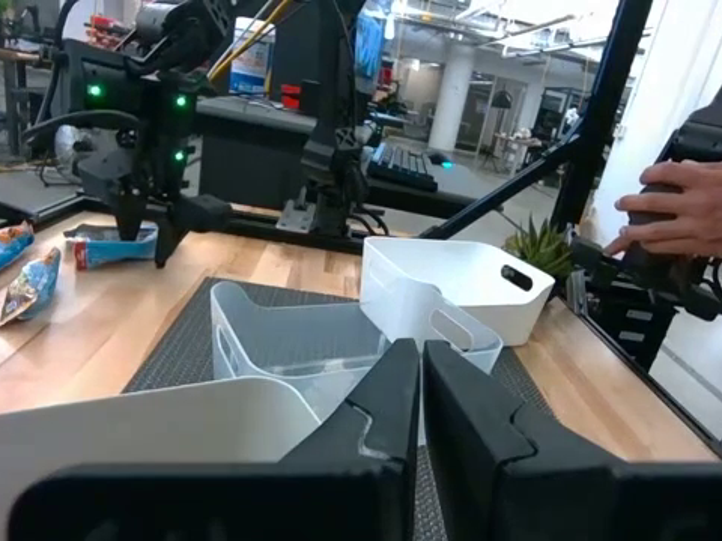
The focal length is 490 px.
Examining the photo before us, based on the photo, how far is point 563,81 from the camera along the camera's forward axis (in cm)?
376.0

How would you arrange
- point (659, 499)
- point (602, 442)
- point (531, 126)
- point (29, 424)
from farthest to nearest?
point (531, 126)
point (602, 442)
point (29, 424)
point (659, 499)

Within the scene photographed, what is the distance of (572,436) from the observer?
6.3cm

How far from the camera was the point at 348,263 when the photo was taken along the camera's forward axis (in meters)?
0.690

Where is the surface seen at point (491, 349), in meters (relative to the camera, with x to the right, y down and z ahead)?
(0.099, 0.060, 0.367)

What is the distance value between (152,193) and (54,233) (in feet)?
0.649

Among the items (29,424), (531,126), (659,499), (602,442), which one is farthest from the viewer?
(531,126)

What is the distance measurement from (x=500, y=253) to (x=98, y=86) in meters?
0.477

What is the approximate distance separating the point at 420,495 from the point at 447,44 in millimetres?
4131

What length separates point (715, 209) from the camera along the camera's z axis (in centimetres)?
34.7

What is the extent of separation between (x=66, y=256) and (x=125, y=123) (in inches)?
7.68

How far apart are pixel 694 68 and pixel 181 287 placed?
3.429m

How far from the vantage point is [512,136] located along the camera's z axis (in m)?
3.934

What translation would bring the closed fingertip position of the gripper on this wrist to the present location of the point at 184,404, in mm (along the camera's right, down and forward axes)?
(-104, 49, 142)

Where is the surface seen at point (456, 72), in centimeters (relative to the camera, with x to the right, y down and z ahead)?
(77.9, -160.7, 394.2)

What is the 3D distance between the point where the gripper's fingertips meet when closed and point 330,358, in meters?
0.371

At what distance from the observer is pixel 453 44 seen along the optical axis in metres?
3.894

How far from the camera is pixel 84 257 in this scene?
557 millimetres

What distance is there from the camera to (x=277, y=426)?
268 millimetres

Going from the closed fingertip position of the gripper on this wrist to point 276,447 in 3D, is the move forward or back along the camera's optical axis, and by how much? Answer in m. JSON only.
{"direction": "forward", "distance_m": 0.156}

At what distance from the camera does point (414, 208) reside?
0.901 m

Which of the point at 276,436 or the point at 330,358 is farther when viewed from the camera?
the point at 330,358

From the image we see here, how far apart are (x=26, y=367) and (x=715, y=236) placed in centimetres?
53.8

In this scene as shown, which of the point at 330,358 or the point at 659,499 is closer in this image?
the point at 659,499

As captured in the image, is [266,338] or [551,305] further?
[551,305]

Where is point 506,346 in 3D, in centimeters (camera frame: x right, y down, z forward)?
(16.4, 8.6, 54.2)

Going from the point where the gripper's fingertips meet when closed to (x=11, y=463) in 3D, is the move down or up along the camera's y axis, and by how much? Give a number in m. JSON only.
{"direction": "down", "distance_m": 0.065}
